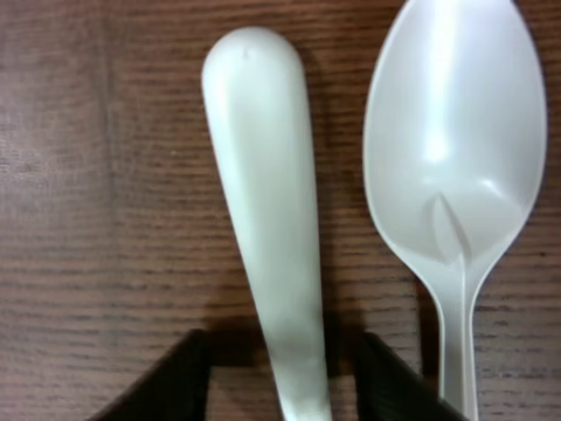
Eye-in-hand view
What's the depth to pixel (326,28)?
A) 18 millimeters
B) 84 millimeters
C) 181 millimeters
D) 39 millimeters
B) 84 millimeters
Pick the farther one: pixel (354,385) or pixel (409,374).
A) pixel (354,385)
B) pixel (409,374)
A) pixel (354,385)
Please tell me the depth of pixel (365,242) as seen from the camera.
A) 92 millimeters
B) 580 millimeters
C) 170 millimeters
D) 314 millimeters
A) 92 millimeters
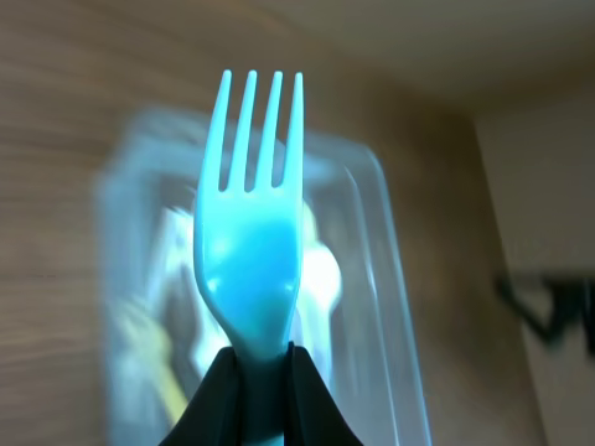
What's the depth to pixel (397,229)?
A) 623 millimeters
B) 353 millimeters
A) 623 millimeters
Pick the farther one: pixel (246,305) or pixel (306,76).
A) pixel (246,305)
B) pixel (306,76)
B) pixel (306,76)
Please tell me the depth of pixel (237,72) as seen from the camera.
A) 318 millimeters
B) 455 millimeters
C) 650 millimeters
B) 455 millimeters
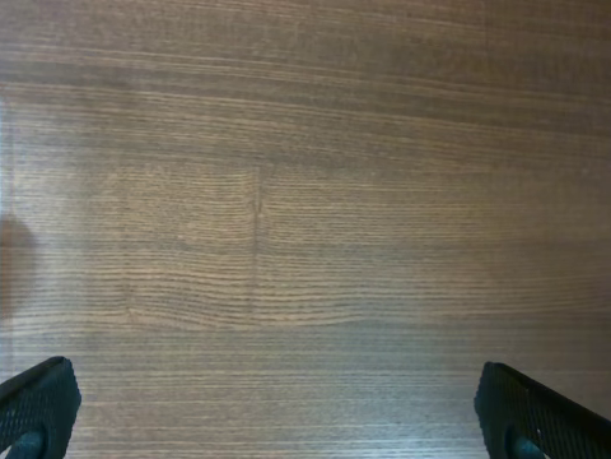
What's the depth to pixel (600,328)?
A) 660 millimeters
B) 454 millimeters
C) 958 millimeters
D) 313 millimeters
D) 313 millimeters
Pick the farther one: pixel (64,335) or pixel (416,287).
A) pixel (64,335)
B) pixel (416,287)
B) pixel (416,287)
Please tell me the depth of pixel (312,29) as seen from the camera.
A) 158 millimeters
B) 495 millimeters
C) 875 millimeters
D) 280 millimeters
D) 280 millimeters
